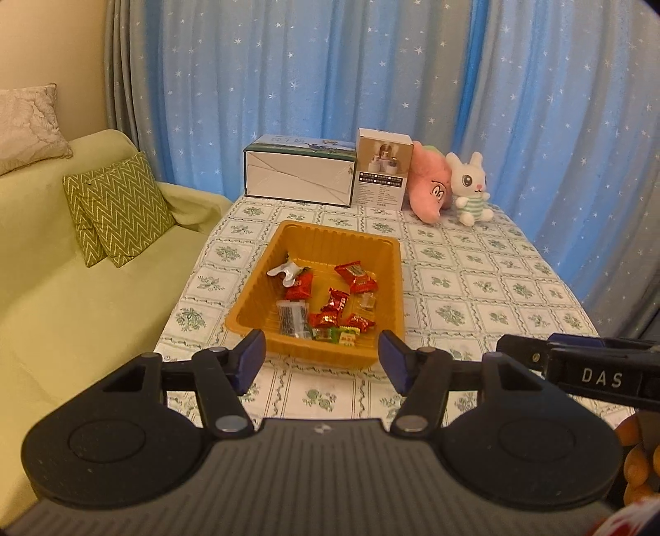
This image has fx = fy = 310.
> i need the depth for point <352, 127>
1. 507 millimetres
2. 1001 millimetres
2
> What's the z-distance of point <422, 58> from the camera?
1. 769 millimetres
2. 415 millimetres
1
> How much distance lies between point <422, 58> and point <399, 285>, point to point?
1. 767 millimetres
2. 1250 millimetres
1
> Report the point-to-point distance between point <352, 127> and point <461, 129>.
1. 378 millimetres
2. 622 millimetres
1
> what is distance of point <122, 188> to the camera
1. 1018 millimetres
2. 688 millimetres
1
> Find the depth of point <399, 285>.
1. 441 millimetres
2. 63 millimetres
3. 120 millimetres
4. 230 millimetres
1
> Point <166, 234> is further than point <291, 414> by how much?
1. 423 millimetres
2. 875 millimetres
2
